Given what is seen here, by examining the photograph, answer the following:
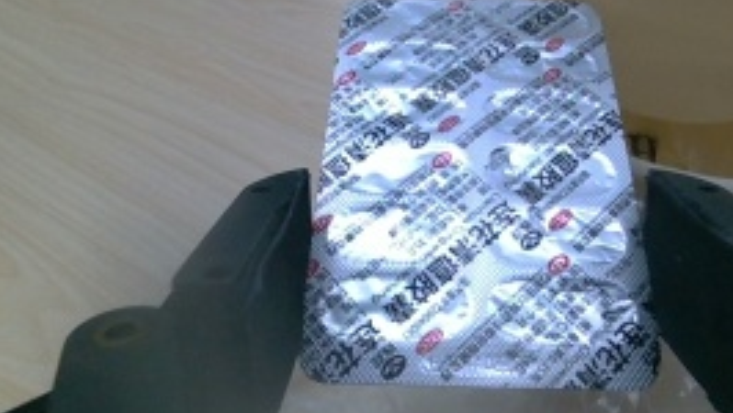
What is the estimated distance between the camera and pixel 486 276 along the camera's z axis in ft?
0.28

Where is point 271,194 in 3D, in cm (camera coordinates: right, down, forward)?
(-1.4, -0.2, 8.9)

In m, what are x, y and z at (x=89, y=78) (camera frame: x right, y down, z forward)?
(-0.177, -0.083, 0.400)

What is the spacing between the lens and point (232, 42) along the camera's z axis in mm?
407

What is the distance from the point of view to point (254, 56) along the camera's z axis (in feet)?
1.30

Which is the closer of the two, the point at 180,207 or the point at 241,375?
the point at 241,375

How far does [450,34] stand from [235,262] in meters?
0.06

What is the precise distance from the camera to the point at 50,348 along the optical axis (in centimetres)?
28.7

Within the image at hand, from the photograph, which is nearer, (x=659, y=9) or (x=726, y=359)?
(x=726, y=359)

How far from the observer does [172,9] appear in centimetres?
43.7

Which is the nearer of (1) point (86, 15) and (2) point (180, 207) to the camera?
(2) point (180, 207)

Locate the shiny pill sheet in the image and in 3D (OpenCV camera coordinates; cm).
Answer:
(475,188), at (1.7, -0.3, 9.1)

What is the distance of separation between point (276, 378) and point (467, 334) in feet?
0.08

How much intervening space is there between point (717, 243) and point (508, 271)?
2.8 cm

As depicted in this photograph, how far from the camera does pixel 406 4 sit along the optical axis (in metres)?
0.12

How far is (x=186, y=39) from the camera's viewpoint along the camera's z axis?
413 millimetres

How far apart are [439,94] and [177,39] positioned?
0.36 metres

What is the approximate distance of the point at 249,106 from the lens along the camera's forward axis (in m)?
0.37
